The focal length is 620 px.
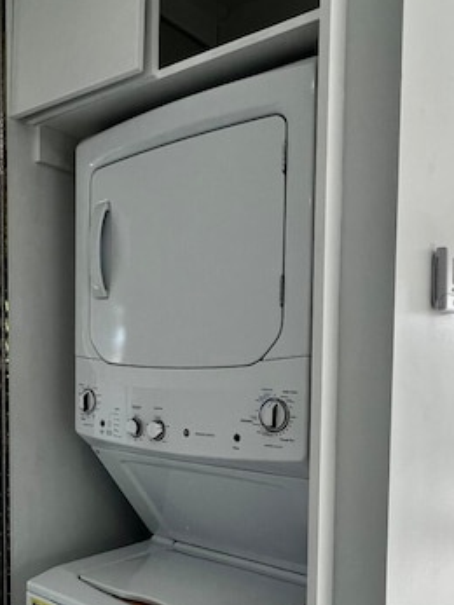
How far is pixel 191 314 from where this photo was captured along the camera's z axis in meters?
1.20

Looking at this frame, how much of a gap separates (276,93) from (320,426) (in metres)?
0.56

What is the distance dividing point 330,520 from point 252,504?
0.29 metres

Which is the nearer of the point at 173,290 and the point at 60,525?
the point at 173,290

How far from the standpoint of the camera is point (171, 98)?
1.45 meters

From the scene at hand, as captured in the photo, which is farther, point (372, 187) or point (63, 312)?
point (63, 312)

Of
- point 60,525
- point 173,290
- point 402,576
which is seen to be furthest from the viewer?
point 60,525

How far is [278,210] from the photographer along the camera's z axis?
1086 mm

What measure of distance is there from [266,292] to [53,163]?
2.66 ft

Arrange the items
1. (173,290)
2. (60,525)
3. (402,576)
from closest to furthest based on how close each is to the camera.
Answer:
(402,576) → (173,290) → (60,525)

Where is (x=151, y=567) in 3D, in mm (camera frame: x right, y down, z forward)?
(-180, 634, 1384)

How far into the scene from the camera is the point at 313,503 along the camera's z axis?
3.18 ft

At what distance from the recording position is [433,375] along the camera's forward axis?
111cm

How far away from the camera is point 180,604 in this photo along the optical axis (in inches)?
45.3

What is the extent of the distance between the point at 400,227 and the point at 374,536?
49cm

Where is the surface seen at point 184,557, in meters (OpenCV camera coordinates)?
(-0.11, 0.65, 1.47)

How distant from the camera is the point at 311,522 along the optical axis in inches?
37.9

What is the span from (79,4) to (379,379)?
1.02 meters

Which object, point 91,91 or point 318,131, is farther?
point 91,91

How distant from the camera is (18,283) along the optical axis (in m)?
1.53

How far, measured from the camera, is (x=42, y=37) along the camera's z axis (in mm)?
1496

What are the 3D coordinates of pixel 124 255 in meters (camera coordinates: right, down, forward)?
(-0.22, -0.09, 1.35)

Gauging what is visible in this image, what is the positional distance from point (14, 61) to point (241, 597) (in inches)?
52.2
